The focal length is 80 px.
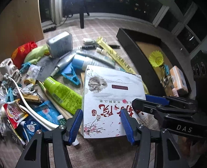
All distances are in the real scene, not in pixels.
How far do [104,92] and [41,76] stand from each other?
0.180 metres

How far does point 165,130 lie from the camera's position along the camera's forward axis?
0.199ft

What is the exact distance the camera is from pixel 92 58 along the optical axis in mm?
220

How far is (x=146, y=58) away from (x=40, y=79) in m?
0.310

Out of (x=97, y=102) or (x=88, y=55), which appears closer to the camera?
(x=97, y=102)

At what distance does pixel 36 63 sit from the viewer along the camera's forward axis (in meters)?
0.196

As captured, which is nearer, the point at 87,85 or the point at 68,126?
the point at 68,126

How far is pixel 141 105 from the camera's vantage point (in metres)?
0.131

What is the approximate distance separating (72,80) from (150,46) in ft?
1.398

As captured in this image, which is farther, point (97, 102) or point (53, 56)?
point (53, 56)

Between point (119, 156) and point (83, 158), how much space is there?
94 mm

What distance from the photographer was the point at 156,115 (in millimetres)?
94

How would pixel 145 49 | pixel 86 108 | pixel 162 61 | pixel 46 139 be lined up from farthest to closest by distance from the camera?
pixel 145 49 > pixel 162 61 > pixel 86 108 > pixel 46 139

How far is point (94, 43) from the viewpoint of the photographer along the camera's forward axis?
0.279 m

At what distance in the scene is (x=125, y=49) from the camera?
29.0cm

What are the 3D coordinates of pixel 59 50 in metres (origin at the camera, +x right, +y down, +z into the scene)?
(-0.119, -0.091, 0.193)

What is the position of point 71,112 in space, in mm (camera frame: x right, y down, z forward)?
(-69, 61, 162)

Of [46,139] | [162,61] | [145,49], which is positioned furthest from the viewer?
[145,49]

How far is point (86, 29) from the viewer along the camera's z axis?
32.8 cm

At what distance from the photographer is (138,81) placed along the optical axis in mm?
184

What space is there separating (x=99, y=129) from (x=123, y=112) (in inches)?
1.77

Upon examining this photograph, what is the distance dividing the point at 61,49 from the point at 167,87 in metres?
0.380

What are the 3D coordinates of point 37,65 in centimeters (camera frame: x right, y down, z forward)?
(-19.7, -5.9, 19.3)
